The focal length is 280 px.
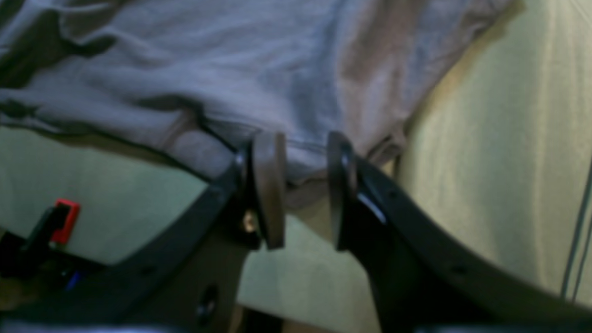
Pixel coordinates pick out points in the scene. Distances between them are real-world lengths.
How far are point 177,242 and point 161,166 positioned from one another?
0.186 m

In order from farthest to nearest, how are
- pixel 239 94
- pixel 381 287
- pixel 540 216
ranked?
pixel 239 94, pixel 540 216, pixel 381 287

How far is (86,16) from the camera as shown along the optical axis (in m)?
0.254

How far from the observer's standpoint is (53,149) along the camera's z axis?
247mm

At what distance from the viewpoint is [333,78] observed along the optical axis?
0.188 m

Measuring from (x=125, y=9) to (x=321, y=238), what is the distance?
26.3 cm

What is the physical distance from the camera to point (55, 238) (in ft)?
0.751

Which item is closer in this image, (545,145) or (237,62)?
(545,145)

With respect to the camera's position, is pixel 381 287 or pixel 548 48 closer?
pixel 381 287

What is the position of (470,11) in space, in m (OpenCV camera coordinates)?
(0.124, -0.110, 0.196)

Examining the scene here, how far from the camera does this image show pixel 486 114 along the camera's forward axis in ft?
0.601

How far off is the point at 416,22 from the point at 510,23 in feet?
0.205

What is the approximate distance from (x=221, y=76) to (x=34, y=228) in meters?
0.186

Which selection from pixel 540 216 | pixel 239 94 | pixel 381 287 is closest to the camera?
pixel 381 287

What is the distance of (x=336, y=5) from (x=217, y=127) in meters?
0.132

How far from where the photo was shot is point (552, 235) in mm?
164

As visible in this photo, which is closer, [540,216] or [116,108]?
[540,216]

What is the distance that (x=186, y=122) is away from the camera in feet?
0.737

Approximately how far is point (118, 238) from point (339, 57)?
0.219 meters

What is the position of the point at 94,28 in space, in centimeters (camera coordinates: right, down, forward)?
(-17.9, -12.3, 25.6)

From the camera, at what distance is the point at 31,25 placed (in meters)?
0.253

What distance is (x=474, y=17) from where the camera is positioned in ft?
0.643

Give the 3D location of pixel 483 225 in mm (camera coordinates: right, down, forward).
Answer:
(120, 38, 172)
